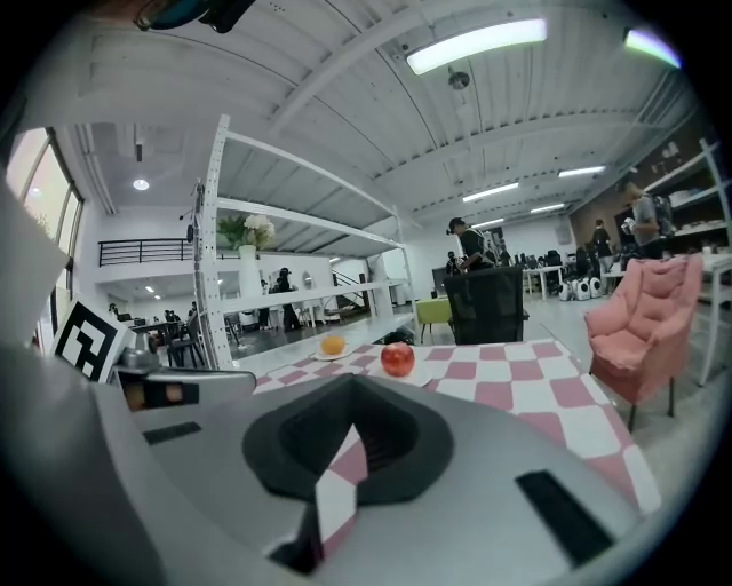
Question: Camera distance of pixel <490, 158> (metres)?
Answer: I'd say 2.170 metres.

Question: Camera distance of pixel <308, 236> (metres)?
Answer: I'd say 1.211 metres.

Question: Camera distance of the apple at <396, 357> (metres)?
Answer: I'd say 0.363 metres.

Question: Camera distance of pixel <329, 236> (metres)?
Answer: I'd say 1.302 metres.

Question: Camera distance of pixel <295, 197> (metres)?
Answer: I'd say 1.301 metres.

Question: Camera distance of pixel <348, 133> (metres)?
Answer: I'd say 1.671 metres.

